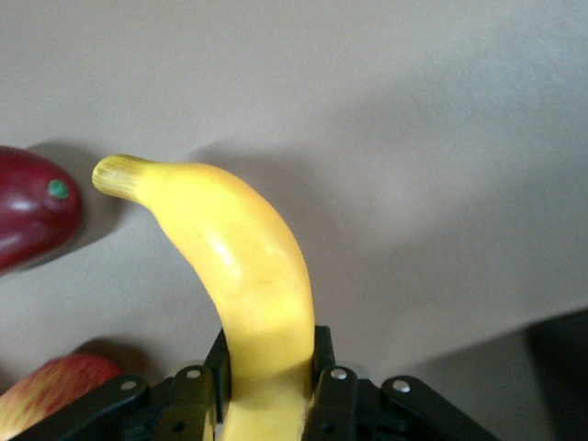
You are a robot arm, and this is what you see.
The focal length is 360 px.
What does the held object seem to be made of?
It seems to be made of smooth, shiny plastic.
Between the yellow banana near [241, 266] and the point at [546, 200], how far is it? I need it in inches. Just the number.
6.2
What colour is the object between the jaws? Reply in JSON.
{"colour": "yellow"}
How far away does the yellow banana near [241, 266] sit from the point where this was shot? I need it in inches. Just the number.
4.8
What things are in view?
A banana, an apple, a dark red fruit or vegetable, and gripper jaws
